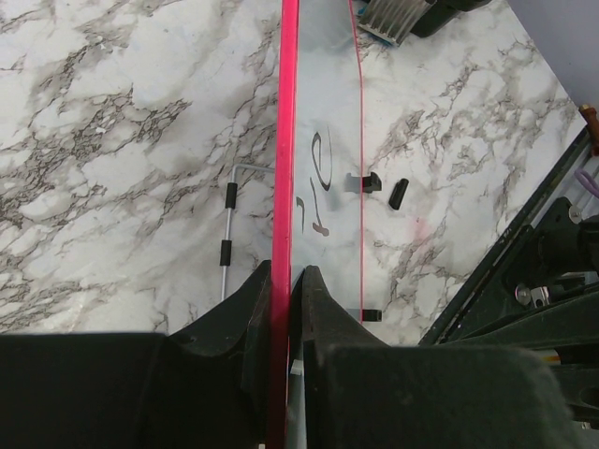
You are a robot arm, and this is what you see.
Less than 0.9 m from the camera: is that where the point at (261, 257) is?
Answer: Yes.
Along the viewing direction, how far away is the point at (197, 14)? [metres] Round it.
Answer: 0.40
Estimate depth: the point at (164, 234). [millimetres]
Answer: 352
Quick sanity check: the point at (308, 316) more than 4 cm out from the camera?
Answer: Yes.
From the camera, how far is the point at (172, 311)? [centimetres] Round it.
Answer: 34
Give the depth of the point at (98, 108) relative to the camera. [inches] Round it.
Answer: 14
